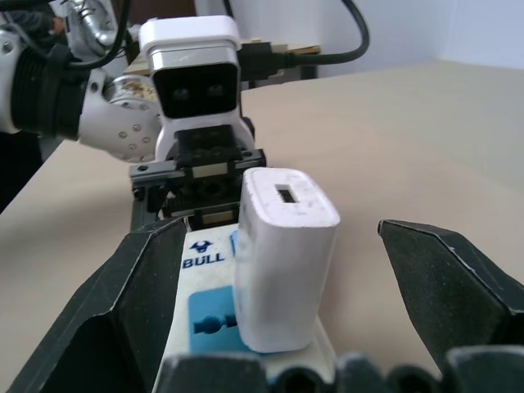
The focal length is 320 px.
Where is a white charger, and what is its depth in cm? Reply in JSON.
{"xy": [288, 221], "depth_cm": 8.6}
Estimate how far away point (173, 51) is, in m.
0.147
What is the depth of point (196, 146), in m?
0.170
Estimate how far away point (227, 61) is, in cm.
15.0
